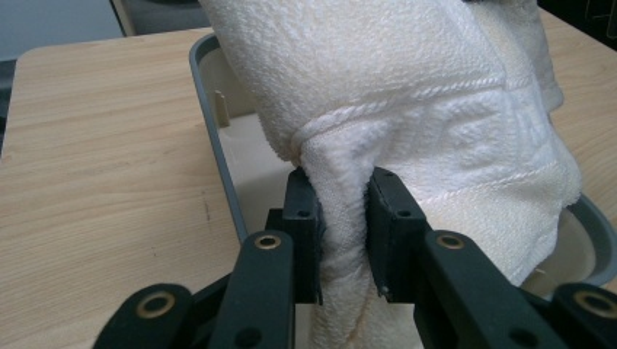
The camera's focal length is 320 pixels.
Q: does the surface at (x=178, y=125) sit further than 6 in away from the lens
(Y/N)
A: Y.
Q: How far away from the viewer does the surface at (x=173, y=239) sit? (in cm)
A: 23.8 cm.
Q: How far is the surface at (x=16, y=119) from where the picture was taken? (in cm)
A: 29.4 cm.
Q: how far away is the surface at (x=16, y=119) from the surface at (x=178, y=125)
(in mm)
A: 147 mm.
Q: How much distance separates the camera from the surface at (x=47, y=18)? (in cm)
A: 105.6 cm.
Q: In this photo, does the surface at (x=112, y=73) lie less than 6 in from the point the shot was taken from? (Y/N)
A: N.
